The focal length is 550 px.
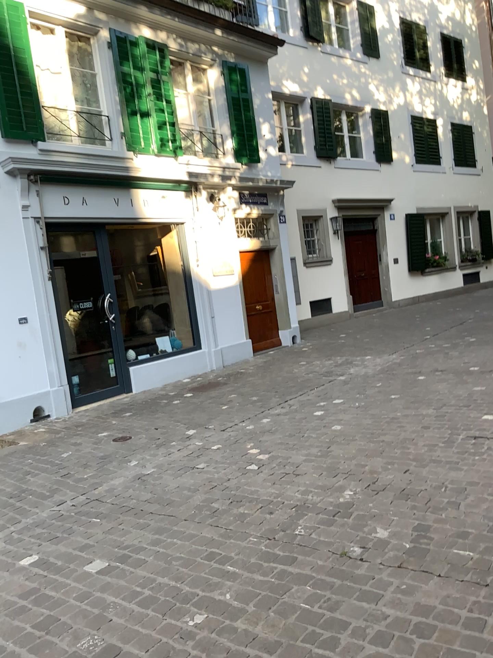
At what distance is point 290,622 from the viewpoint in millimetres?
2193

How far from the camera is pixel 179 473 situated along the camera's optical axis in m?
4.36

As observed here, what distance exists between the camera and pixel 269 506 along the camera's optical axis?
340 centimetres

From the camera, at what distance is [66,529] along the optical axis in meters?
3.51

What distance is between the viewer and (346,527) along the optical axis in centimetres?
296

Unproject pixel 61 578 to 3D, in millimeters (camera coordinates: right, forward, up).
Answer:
(-959, 2863, -1338)

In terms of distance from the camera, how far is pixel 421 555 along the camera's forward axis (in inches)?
101

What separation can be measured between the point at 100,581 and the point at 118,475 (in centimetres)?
175

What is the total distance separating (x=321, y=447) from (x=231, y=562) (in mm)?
1886

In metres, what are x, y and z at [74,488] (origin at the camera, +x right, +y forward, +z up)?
(-1.34, 4.30, -1.31)

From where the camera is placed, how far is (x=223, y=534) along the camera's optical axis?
3.09 meters

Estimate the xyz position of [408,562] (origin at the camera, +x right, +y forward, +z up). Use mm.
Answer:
(748, 2516, -1105)

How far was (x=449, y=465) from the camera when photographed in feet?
11.9

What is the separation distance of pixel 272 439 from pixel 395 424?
1.10 m

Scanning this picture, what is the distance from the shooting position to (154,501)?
380 cm
